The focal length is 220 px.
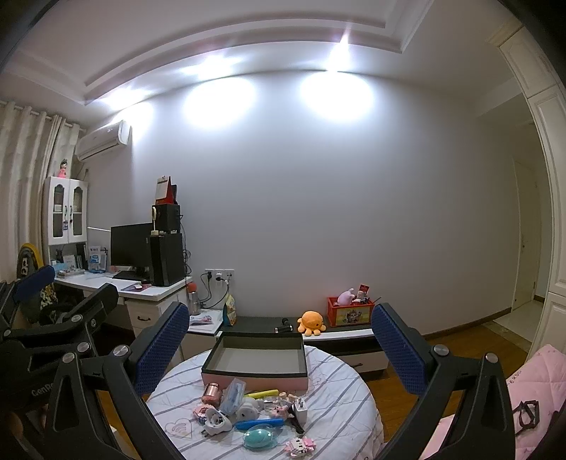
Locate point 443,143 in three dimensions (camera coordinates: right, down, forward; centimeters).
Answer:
(156.9, -94.4, 147.5)

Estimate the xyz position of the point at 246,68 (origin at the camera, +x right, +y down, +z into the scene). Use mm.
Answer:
(-285, -1540, 1457)

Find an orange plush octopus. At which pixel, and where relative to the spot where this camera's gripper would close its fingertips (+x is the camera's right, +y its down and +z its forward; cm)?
(311,322), offset (21.5, 49.1, 123.1)

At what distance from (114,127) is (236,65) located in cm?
133.7

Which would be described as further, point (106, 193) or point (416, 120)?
point (106, 193)

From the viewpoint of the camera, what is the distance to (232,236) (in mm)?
1642

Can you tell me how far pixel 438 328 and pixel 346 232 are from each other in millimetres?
1405

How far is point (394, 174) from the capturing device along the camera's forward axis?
5.050 feet

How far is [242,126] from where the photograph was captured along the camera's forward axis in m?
1.580

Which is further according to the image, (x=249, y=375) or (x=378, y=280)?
(x=378, y=280)

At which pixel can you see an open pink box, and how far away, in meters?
(256,359), 0.615 meters

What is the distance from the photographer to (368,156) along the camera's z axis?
154.2cm

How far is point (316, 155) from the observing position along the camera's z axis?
1.565 metres

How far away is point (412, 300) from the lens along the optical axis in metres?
1.600

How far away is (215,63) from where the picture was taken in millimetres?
1327

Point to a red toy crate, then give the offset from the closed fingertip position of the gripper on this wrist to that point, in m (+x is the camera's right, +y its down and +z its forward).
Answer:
(348, 311), offset (0.491, 0.446, 1.295)

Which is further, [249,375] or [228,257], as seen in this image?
[228,257]

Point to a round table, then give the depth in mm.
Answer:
(339, 400), 408 mm

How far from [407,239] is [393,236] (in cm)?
14.0

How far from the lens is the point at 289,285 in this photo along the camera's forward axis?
1.645m

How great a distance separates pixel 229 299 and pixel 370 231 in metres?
1.190
